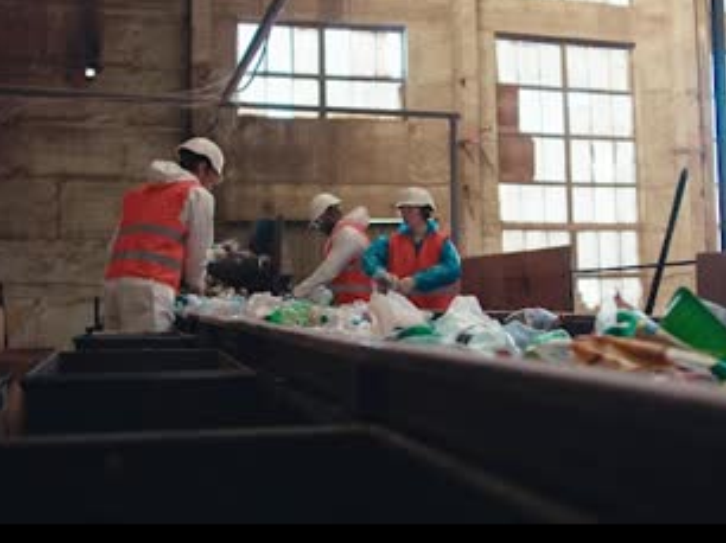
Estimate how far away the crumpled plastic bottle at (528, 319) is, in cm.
300.1
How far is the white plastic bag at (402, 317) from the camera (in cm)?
238.7
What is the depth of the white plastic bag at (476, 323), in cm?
207.6
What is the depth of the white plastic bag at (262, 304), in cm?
406.4
